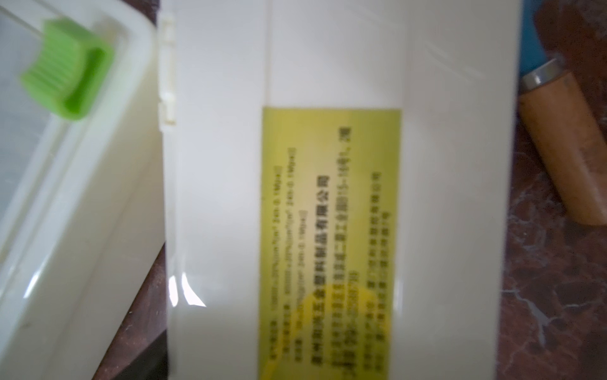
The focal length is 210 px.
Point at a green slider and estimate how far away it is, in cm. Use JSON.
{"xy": [62, 81], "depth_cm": 5.4}
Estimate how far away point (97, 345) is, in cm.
12.5
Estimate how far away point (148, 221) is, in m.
0.108
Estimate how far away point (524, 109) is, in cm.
11.8
